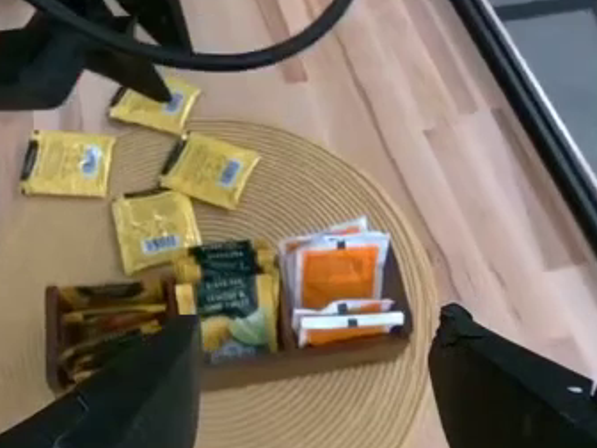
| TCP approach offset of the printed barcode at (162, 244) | 35 cm |
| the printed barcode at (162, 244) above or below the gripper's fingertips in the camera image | above |
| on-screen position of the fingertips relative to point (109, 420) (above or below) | above |
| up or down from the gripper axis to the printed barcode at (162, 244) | down |
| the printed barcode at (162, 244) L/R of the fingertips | left |
